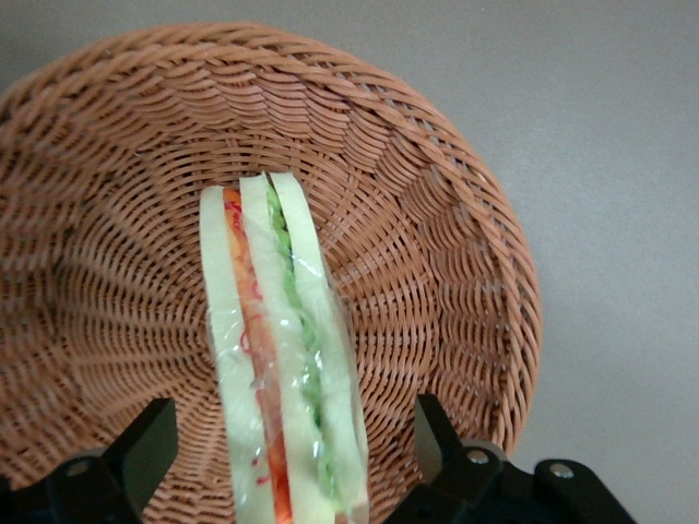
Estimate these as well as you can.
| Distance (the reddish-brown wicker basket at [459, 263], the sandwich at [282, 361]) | 10.7 centimetres |
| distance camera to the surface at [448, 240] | 21.2 centimetres |
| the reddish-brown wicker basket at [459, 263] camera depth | 21.3 centimetres |
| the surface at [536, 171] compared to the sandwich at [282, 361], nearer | The sandwich at [282, 361] |
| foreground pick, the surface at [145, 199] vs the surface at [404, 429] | The surface at [145, 199] |
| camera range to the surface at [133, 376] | 24.4 centimetres |
